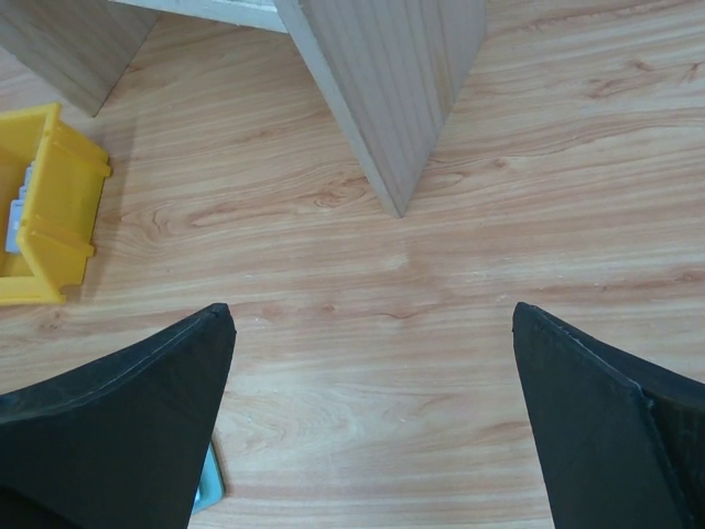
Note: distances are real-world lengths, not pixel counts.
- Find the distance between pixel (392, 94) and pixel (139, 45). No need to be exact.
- 404 mm
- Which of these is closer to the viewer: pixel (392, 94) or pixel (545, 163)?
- Pixel (392, 94)
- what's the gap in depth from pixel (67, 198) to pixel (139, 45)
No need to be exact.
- 106 mm
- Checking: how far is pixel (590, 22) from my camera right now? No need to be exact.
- 399 mm
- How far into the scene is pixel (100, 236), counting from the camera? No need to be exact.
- 480 mm
